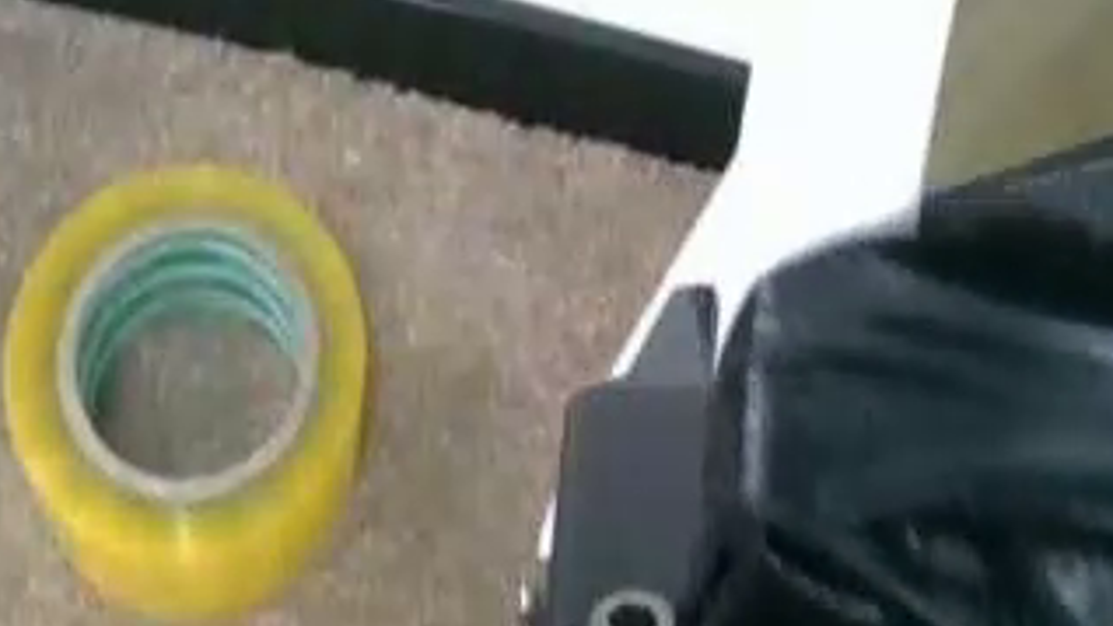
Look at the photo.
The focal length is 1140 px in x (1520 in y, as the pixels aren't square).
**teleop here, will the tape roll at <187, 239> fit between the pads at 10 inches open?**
Yes

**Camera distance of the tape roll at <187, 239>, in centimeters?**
Close to 42.5 centimeters.

